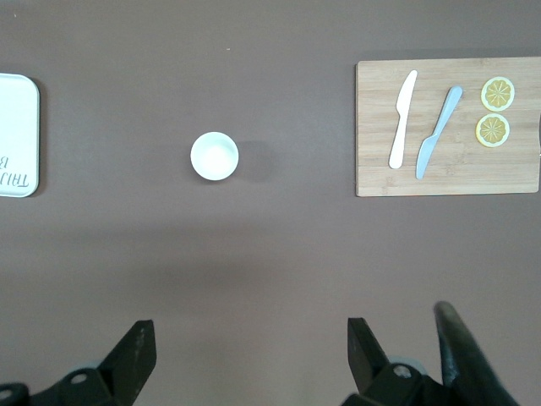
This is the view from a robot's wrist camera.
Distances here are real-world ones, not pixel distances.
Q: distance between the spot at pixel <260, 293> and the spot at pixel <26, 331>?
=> 0.463m
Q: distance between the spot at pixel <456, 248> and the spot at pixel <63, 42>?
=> 0.812m
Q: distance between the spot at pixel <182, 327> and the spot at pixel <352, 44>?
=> 0.613m
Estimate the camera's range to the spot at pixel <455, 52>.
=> 0.580m
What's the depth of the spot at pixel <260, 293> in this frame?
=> 0.619m
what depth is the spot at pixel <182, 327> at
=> 0.626m
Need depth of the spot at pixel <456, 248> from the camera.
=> 0.608m
